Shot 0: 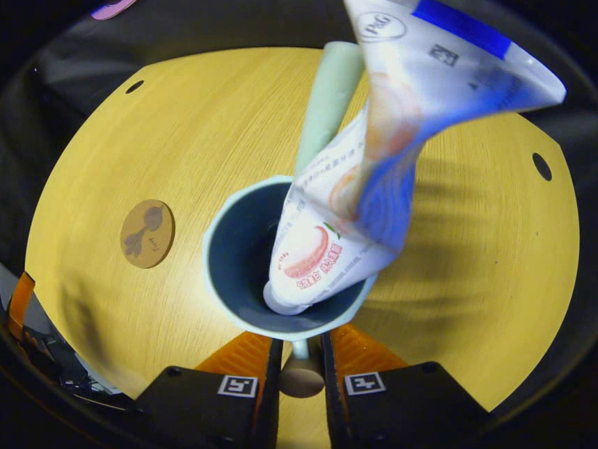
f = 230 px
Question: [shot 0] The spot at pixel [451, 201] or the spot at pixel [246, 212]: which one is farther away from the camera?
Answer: spot at pixel [451, 201]

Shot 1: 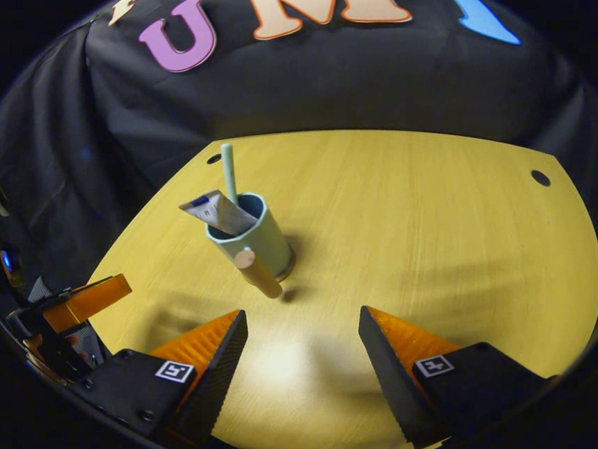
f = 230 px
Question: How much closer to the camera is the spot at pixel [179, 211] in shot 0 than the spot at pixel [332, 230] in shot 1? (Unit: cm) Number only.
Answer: 14

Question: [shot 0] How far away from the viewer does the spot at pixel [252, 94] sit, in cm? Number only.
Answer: 24

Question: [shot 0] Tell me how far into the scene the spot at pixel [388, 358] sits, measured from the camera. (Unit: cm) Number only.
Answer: 8

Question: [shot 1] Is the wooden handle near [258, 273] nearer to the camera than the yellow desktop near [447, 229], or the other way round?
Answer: wooden handle

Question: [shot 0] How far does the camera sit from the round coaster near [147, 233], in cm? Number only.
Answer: 20

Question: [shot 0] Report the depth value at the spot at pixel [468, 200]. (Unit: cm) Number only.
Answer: 18

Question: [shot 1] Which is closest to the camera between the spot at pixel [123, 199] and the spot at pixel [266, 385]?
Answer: spot at pixel [266, 385]

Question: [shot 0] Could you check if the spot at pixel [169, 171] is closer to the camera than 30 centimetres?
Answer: Yes

